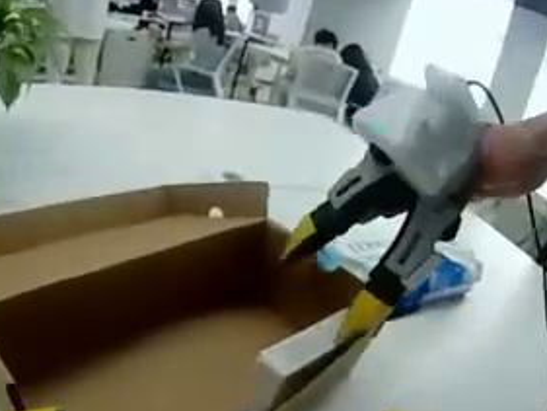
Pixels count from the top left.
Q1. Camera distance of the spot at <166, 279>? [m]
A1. around 0.331m

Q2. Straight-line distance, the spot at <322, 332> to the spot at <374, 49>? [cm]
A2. around 674.8cm

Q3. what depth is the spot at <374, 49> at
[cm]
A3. around 630.4cm

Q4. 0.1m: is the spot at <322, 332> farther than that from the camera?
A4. yes

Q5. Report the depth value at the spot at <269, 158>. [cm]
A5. around 87.6cm

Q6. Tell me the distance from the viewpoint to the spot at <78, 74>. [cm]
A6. around 263.1cm

